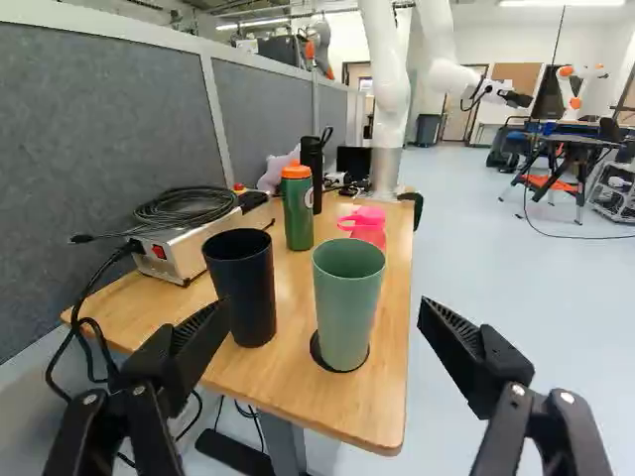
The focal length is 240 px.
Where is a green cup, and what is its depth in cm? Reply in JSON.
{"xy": [349, 265], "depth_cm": 32.9}
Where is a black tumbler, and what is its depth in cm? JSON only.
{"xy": [250, 319], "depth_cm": 32.7}
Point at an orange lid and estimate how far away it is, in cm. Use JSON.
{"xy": [294, 171], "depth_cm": 52.0}
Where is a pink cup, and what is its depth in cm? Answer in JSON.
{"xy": [369, 218], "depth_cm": 39.0}
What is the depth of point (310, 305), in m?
0.442
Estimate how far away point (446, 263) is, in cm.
184.4
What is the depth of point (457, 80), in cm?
75.7
